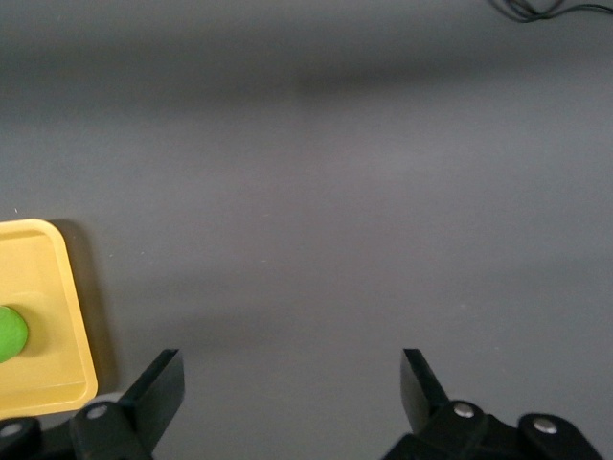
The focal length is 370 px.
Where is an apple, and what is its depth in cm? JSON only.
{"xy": [8, 333], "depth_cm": 47.1}
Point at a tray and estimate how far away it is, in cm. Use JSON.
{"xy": [48, 287], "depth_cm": 50.2}
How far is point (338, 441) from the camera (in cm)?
55.4
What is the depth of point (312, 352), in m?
0.533
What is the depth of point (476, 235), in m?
0.518
